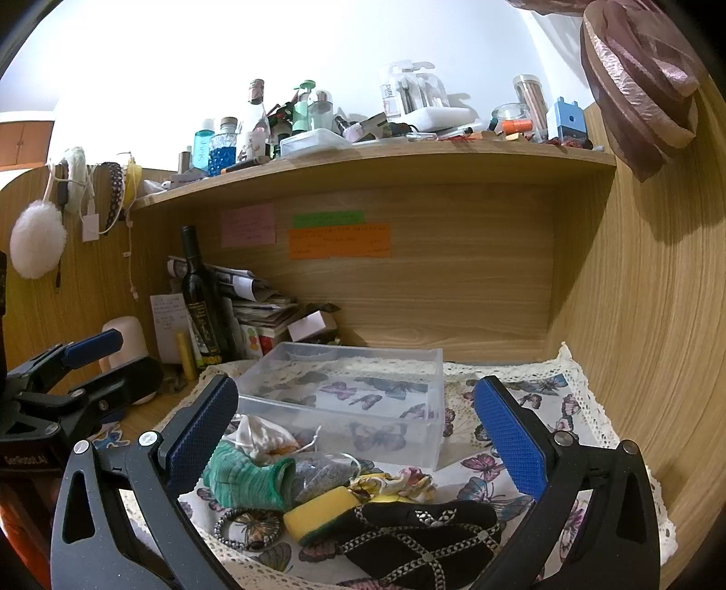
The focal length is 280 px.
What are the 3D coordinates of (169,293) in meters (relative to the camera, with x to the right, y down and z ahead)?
(-0.406, -0.016, 0.512)

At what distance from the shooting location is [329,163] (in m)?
0.287

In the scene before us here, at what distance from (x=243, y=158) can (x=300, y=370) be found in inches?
14.09

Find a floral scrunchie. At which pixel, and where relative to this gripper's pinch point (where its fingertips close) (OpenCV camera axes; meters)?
(399, 484), offset (0.033, 0.108, 0.055)

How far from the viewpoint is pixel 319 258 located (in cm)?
54.8

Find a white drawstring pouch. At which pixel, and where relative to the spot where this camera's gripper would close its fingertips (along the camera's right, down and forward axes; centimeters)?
(259, 436), offset (-10.1, 10.3, 12.3)

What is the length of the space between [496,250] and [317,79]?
1.688ft

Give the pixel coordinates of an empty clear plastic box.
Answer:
(350, 400)

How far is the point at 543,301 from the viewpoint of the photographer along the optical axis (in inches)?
17.81

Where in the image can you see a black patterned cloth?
(418, 540)

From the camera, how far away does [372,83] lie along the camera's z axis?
1.443ft

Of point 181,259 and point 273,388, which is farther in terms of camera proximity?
point 181,259

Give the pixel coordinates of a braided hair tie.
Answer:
(247, 529)

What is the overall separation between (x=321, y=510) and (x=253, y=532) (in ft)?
0.261

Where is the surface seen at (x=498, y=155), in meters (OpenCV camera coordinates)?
(0.156, -0.159, 0.248)

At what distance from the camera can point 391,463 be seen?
0.273 meters

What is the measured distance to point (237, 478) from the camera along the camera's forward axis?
0.654 ft

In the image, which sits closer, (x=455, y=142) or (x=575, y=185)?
(x=455, y=142)

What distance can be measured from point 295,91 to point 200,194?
26.9cm

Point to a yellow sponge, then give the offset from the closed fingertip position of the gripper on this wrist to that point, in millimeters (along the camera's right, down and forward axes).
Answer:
[322, 513], offset (-28, 135, 48)

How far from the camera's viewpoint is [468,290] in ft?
1.610

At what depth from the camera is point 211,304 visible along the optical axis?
430mm

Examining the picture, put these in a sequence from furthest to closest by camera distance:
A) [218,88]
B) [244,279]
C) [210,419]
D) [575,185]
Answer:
[218,88]
[244,279]
[575,185]
[210,419]
